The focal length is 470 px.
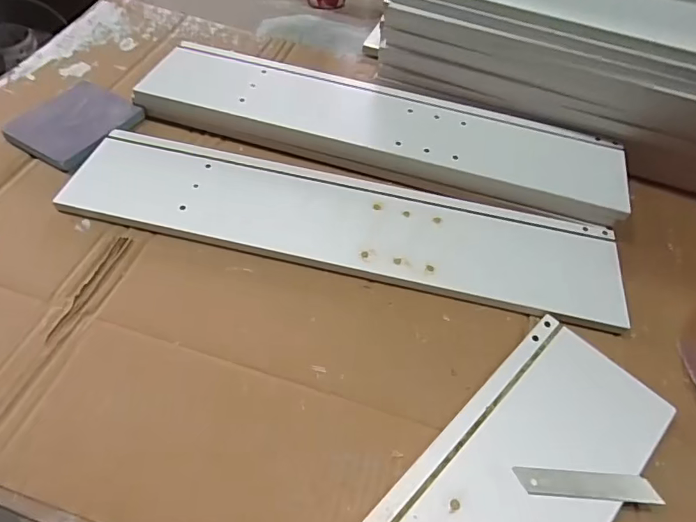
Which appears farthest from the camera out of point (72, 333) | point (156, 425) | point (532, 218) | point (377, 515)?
point (532, 218)

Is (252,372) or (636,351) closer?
(252,372)

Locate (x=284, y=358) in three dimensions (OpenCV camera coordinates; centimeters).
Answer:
(-5.4, 8.3, 39.6)

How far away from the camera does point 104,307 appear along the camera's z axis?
1.360 feet

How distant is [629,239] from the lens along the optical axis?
0.498 meters

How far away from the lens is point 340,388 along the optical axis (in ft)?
1.254

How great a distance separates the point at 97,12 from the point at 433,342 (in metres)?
0.697

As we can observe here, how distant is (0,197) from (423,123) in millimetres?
455

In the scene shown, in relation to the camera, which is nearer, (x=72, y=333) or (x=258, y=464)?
(x=258, y=464)

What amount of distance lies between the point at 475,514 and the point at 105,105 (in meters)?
0.572

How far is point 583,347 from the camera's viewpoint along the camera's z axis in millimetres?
398

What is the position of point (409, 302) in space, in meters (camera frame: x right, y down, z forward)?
(0.057, 0.038, 0.432)

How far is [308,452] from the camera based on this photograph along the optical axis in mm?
355

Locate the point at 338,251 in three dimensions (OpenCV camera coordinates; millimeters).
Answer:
(-10, -9, 455)

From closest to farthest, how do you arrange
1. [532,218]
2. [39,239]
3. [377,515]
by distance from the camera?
[377,515]
[39,239]
[532,218]

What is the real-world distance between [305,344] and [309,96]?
0.319m

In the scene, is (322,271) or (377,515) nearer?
(377,515)

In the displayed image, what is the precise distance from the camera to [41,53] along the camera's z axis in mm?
646

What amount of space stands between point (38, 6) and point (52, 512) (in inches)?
79.74

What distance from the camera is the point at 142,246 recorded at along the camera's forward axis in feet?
1.495

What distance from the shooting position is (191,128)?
56.7cm

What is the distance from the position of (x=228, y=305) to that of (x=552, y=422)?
286mm

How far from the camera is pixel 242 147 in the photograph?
0.546m
